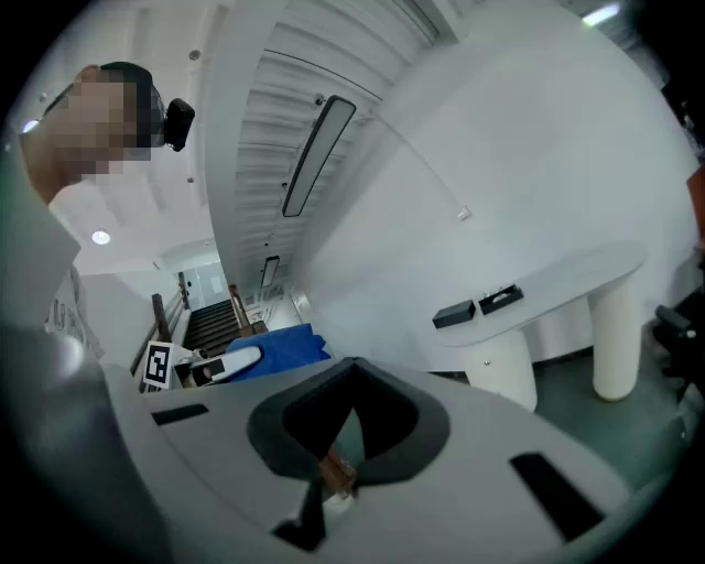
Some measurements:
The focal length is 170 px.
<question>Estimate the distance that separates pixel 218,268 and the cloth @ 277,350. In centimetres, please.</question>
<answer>471.7 cm.</answer>
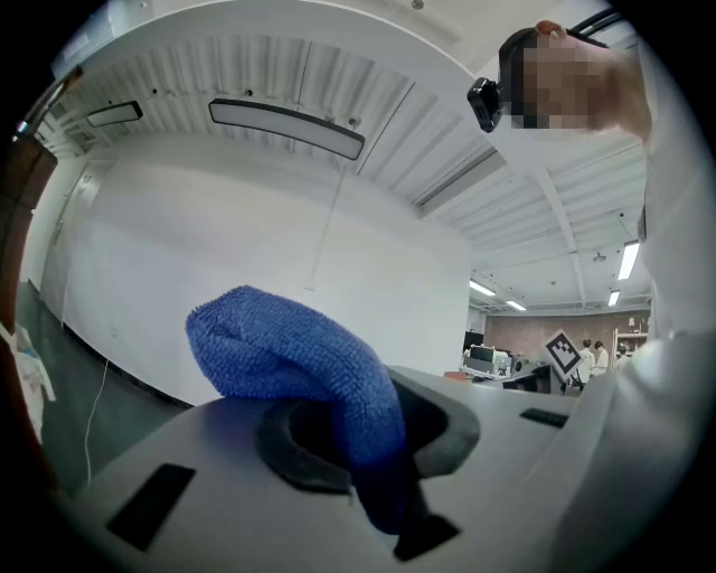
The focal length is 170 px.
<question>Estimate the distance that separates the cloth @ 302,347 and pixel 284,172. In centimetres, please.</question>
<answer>177.2 cm.</answer>
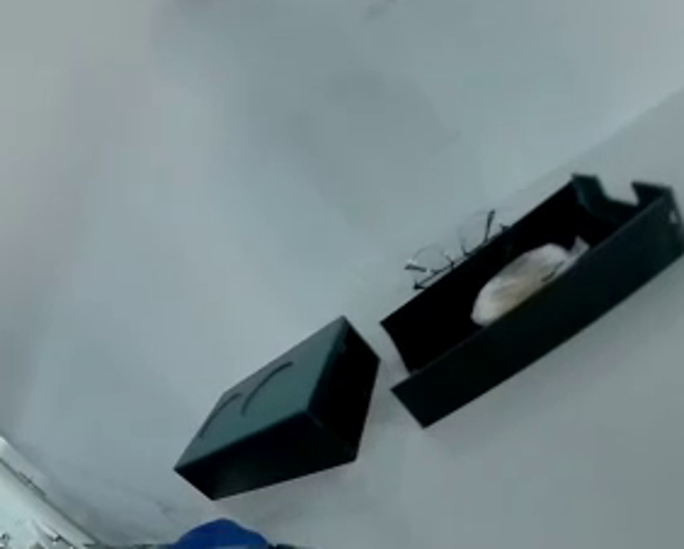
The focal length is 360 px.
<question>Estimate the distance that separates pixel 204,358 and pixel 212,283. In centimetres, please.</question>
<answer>21.9 cm.</answer>
